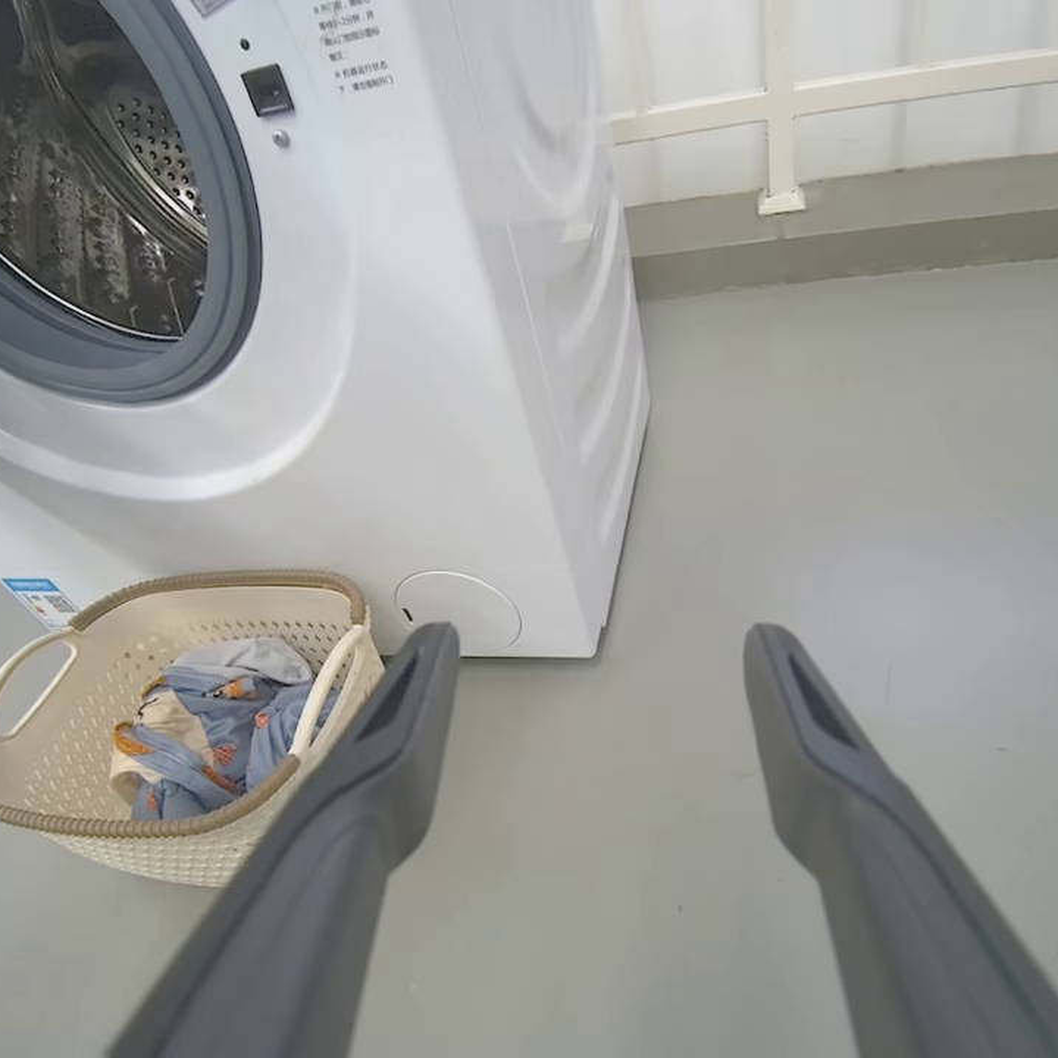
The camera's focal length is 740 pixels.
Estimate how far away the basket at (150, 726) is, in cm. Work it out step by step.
Actual size ~ 22.9 cm
Endpoints: (60, 842), (272, 571)
Size in the image = sqrt((272 - 60)**2 + (842 - 571)**2) = 344 px
Distance from the camera = focal length * actual size / size in the image = 740 * 22.9 / 344 = 49.3 cm
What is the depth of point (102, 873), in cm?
55.7
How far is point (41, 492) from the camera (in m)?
0.574
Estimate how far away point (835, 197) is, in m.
1.158
